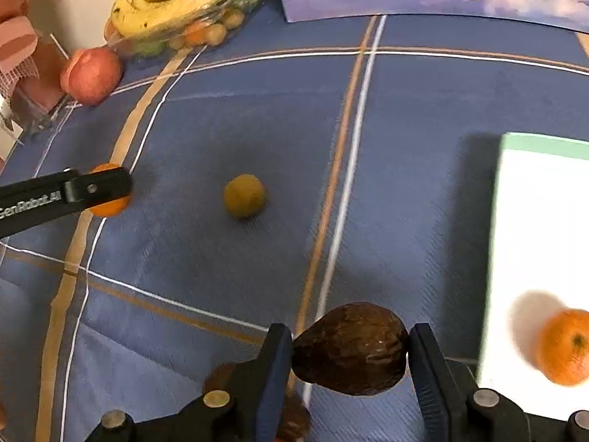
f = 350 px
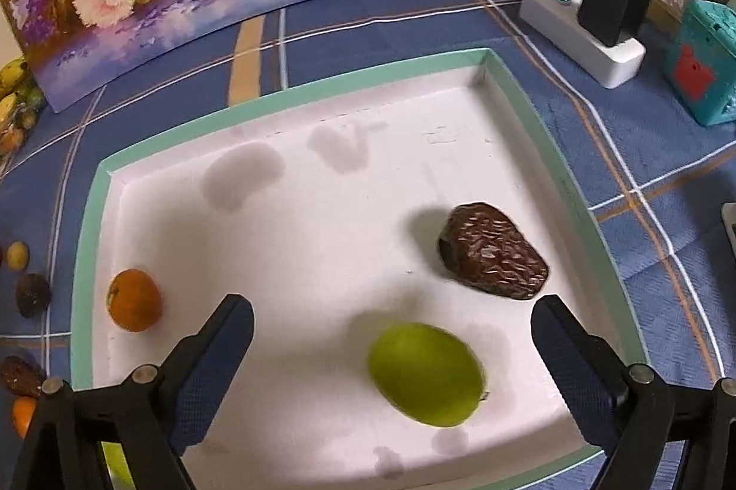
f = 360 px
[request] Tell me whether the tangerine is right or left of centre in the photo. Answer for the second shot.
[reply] left
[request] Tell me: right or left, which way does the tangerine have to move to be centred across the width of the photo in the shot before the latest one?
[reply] left
